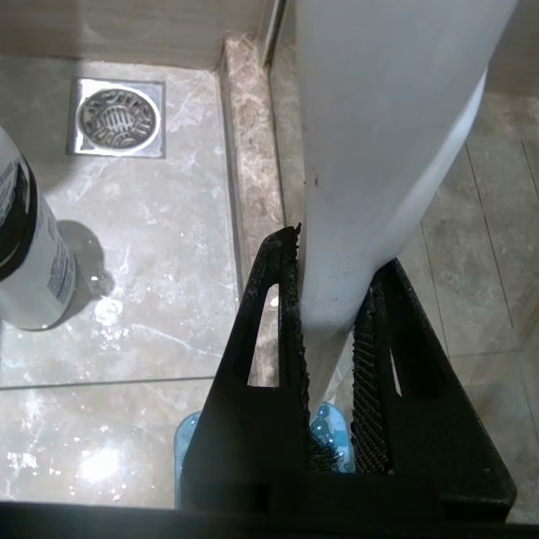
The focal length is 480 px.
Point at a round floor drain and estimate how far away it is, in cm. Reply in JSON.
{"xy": [115, 117], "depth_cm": 53.1}
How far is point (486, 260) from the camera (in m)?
0.538
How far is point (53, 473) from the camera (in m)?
0.396
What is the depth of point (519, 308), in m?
0.527
